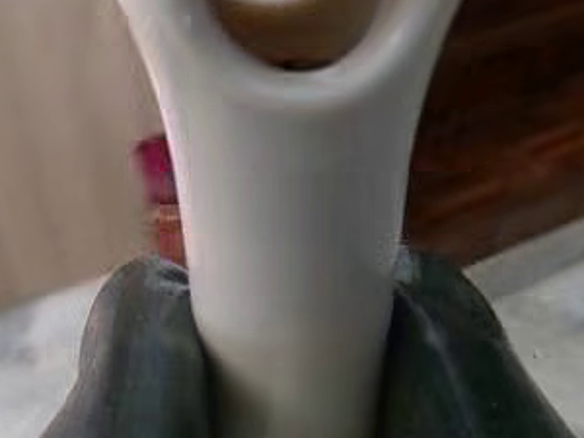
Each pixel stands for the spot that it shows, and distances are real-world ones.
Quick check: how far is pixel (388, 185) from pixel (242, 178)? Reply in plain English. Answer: approx 0.013 metres
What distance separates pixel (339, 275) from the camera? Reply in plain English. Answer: 0.072 metres from the camera.
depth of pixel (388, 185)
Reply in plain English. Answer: I'd estimate 0.071 metres.
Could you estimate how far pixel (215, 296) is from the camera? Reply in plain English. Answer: It's 0.075 metres away.
